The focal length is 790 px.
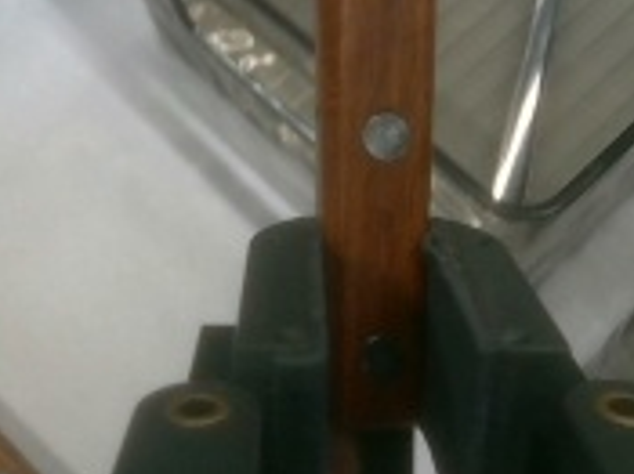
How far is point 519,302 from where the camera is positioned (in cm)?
7.7

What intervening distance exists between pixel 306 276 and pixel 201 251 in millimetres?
154

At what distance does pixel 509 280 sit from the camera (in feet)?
0.26

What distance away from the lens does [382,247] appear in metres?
0.08

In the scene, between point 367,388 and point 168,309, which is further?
point 168,309

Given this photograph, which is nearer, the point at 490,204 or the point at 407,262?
the point at 407,262

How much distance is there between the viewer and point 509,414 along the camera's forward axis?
7.1 centimetres

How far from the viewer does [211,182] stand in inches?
9.43

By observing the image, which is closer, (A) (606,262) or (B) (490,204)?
(B) (490,204)

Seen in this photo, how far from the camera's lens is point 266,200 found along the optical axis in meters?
0.23

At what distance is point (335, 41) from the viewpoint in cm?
7.8

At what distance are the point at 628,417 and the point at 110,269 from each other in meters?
0.18

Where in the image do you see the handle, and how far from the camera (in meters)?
[374, 66], 0.078 meters

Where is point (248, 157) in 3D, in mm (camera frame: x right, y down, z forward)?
(-21, -24, 241)

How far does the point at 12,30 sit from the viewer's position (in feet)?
0.89

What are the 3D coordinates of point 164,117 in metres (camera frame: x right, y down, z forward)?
(-0.049, -0.038, 0.250)
